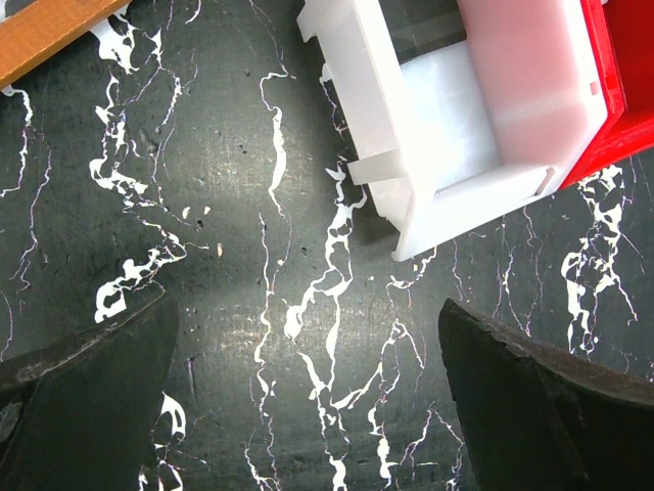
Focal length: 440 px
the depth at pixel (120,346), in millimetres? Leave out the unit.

103

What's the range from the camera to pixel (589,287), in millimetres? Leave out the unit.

345

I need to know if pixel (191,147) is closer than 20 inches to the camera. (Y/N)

Y

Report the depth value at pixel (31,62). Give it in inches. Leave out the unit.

8.0

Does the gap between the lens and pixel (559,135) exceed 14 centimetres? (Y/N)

Y

